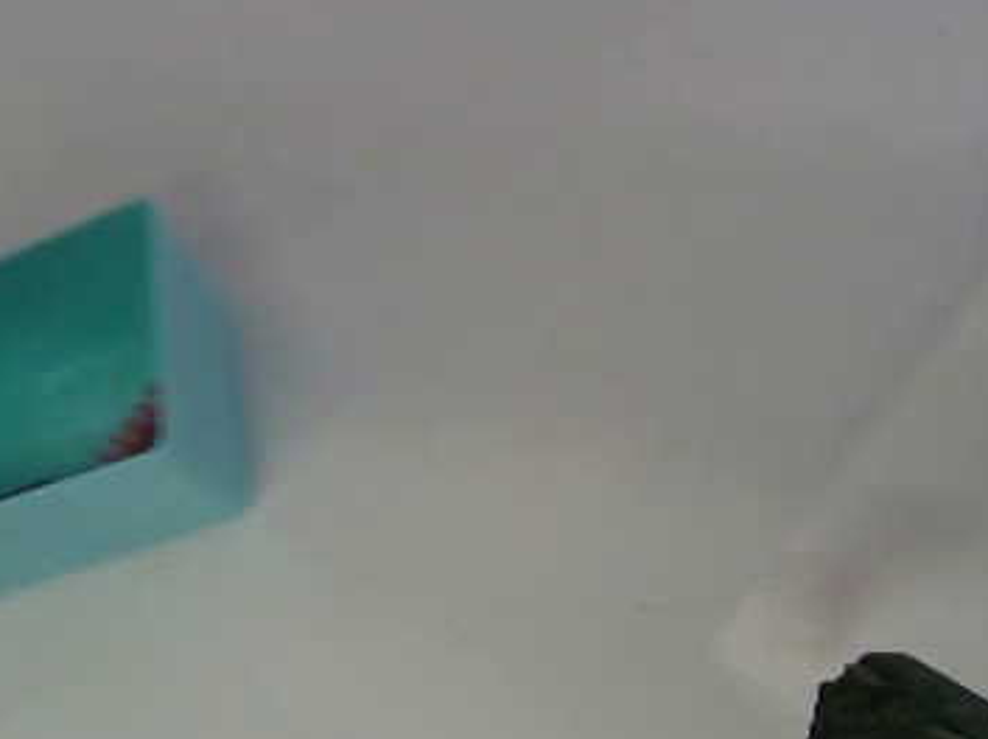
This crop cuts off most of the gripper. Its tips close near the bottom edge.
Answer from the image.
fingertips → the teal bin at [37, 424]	38 cm
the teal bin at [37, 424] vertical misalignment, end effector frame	17 cm down
